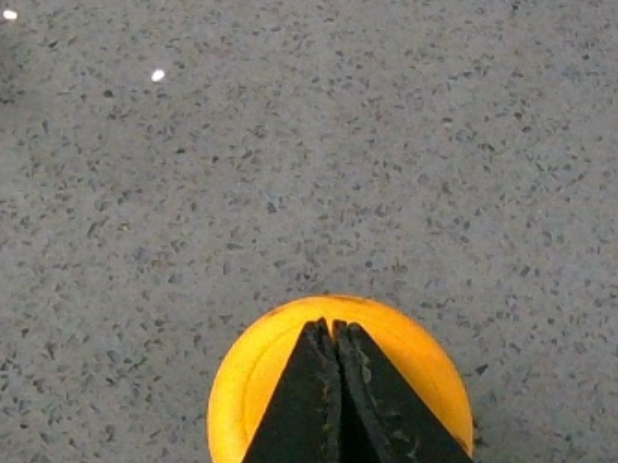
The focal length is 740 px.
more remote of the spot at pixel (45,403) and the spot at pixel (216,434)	spot at pixel (45,403)
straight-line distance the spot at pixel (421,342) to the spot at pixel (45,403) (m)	0.11
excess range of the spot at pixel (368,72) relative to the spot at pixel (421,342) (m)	0.12
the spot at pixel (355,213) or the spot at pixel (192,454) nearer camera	spot at pixel (192,454)
